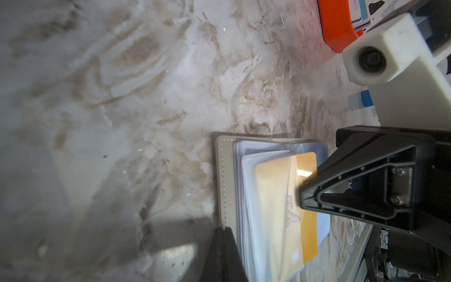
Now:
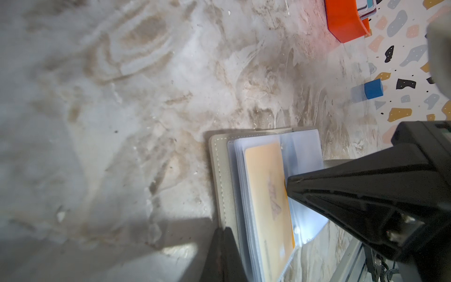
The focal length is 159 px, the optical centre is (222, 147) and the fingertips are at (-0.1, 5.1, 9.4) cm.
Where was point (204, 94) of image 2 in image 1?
[199, 112]
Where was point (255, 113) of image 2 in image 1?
[251, 128]
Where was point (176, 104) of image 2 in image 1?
[169, 123]
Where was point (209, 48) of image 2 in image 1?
[204, 65]
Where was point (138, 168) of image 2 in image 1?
[128, 193]
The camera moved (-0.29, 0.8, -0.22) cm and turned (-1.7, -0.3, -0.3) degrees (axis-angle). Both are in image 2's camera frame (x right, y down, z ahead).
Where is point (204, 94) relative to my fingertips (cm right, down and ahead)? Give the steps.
Match in image 1: (199, 112)
Lens distortion: small, but non-square pixels can throw off triangulation
Depth ≈ 10.3 cm
Right of the camera ≈ -1.2 cm
Down from the camera ≈ -3.2 cm
From the fingertips = (right, down, depth) - fingertips = (-1.2, -3.2, 10.3) - (-0.1, 5.1, 9.4) = (-1.1, -8.3, 0.9) cm
Between the fingers? no
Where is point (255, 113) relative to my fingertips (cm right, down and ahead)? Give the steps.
Match in image 1: (251, 128)
Lens distortion: small, but non-square pixels can throw off triangulation
Depth ≈ 13.3 cm
Right of the camera = (x - centre x) × depth / focal length = (255 - 222) × 13.3 / 159 = 2.8 cm
Down from the camera = (y - centre y) × depth / focal length = (113 - 147) × 13.3 / 159 = -2.8 cm
From the fingertips = (right, down, depth) - fingertips = (2.8, -2.8, 13.3) - (-0.1, 5.1, 9.4) = (2.9, -7.9, 3.9) cm
Between the fingers? no
